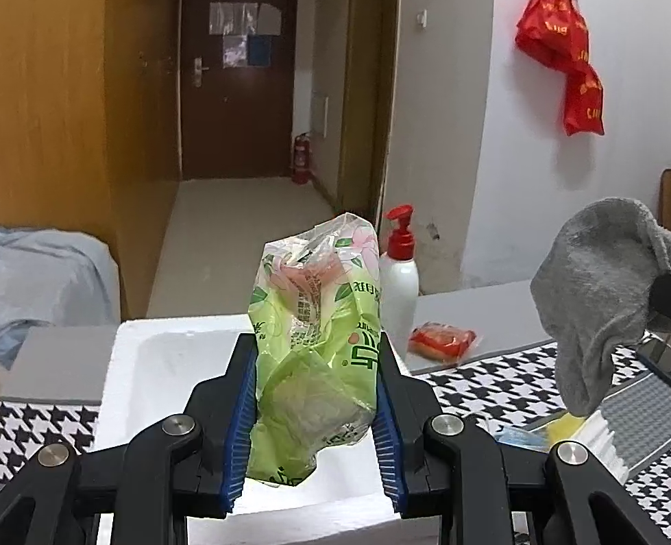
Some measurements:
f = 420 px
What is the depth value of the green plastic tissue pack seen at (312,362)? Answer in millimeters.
~98 millimeters.
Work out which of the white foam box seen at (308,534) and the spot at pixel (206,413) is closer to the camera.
The spot at pixel (206,413).
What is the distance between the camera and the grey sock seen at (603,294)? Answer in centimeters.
~16.8 centimeters.
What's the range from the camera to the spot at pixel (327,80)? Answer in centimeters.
~311.4 centimeters.
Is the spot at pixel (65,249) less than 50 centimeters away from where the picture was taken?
No.
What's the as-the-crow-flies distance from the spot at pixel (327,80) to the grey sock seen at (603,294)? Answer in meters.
~3.326 meters.
